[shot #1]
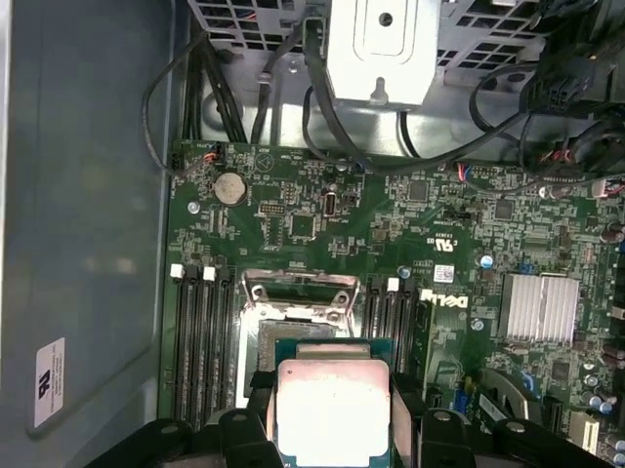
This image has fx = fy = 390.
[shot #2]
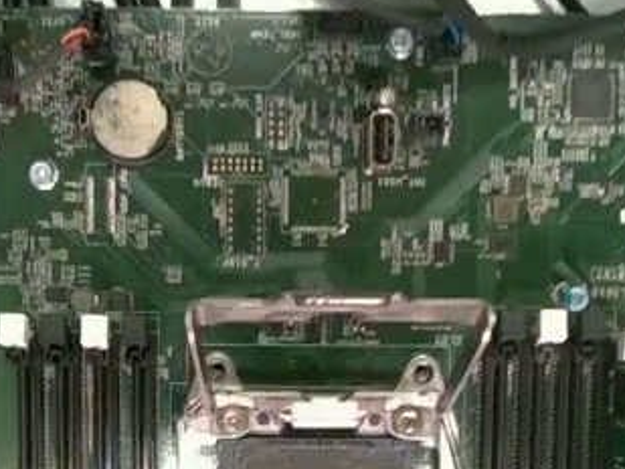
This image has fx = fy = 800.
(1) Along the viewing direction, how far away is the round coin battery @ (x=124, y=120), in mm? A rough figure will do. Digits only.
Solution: 210
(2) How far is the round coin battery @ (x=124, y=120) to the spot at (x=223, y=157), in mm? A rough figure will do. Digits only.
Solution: 28
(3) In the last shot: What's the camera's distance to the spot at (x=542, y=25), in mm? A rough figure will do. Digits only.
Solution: 221
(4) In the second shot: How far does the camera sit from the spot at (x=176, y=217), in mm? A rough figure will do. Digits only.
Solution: 217
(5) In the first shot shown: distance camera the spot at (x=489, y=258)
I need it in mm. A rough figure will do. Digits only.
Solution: 255
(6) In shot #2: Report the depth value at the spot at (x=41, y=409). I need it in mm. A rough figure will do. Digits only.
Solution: 211
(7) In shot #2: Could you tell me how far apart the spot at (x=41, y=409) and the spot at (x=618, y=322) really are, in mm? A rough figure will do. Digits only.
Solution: 159
